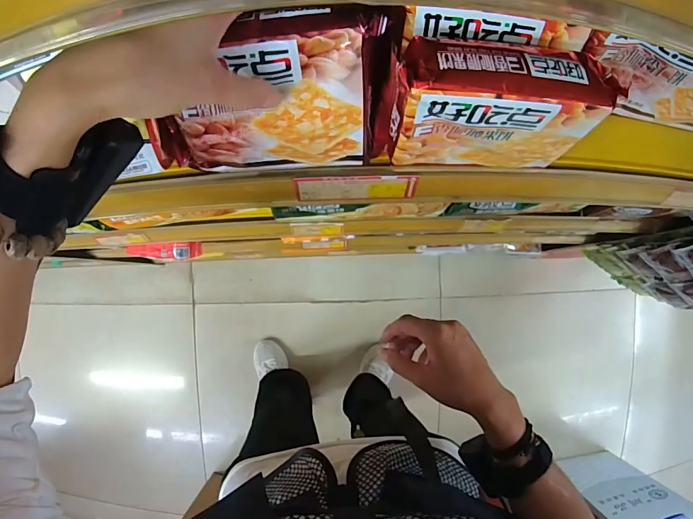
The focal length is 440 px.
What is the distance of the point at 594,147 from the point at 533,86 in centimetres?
17.3

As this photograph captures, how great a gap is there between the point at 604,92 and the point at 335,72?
0.155 metres

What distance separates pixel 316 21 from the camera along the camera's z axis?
20.5 centimetres

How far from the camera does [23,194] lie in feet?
0.496

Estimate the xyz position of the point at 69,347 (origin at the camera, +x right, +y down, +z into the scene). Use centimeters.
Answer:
(-102.3, 32.6, 135.2)

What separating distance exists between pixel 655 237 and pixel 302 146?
0.672 meters

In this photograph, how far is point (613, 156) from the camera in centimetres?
32.7

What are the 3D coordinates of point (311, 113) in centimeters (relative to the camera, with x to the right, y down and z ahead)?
(-2.0, -8.9, 25.5)

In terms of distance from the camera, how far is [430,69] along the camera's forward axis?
0.661 ft

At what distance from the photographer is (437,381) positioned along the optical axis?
0.359 m

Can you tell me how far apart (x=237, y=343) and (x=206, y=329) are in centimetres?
11.5

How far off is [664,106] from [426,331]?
1.000 feet

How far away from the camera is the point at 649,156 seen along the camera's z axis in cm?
32.6

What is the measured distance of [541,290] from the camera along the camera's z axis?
4.352 feet

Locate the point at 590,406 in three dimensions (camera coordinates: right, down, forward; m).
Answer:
(0.900, 0.520, 1.341)

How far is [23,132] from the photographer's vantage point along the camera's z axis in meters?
0.141

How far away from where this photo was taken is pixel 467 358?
1.198ft
